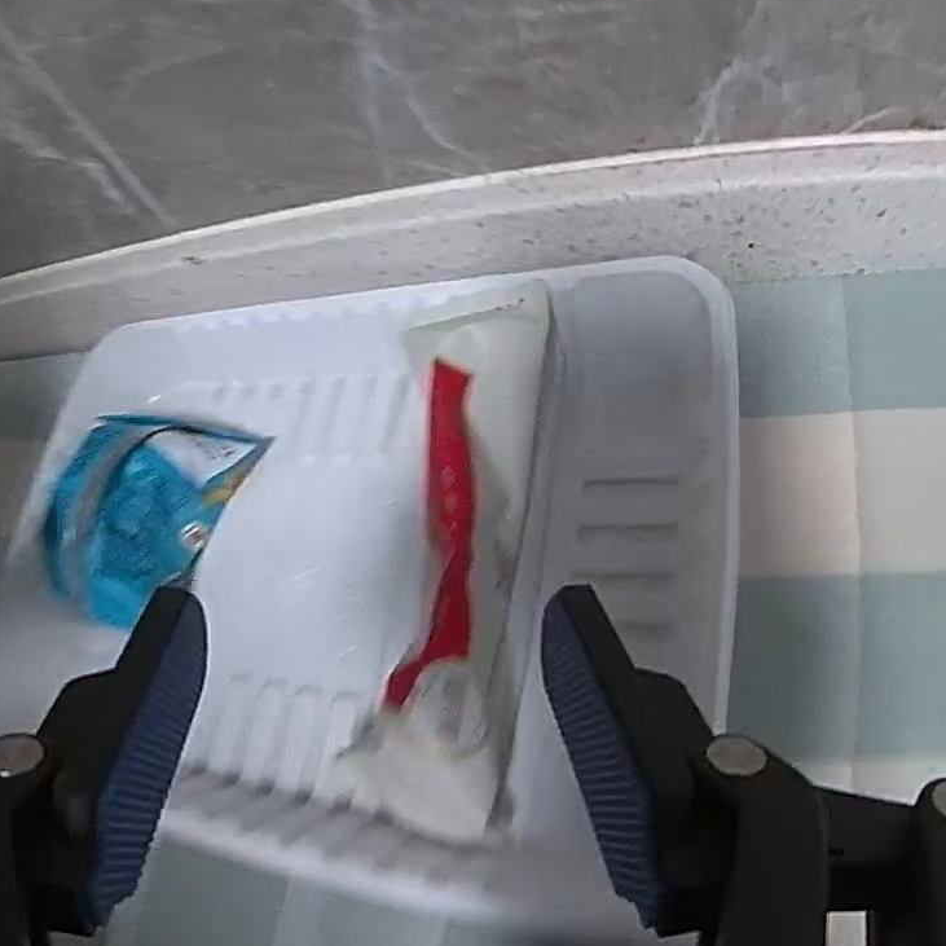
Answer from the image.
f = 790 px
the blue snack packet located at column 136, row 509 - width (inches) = 2.5
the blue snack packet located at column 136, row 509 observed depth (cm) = 27.3
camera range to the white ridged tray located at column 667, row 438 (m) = 0.235
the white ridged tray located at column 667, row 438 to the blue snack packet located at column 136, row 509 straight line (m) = 0.183
